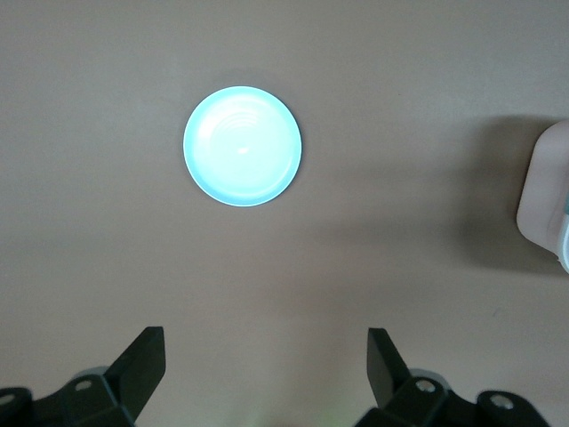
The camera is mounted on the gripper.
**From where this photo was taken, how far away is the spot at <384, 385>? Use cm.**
about 12.5 cm

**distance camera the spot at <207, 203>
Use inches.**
about 22.8 in

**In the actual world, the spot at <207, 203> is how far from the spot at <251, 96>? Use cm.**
about 18.7 cm

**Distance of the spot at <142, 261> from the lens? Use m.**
about 0.604 m

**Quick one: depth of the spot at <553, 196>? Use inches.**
about 18.6 in

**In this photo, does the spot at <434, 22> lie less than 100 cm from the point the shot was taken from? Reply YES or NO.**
YES

